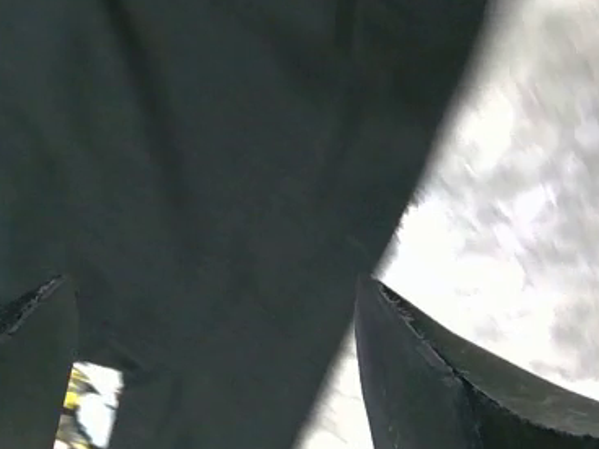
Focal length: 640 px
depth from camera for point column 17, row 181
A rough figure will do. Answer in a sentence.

Along the camera's viewing axis, point column 17, row 181 is 27 cm out.

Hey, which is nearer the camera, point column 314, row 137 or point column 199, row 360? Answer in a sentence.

From the camera's viewpoint, the closer of point column 314, row 137 and point column 199, row 360 is point column 314, row 137.

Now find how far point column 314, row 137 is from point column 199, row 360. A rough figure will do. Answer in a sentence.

Taking depth into account, point column 199, row 360 and point column 314, row 137 are 11 cm apart.

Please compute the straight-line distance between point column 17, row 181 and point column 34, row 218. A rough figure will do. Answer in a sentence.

As the crow flies, point column 17, row 181 to point column 34, row 218 is 2 cm.

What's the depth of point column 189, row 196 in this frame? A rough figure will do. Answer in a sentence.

The picture puts point column 189, row 196 at a depth of 24 cm.

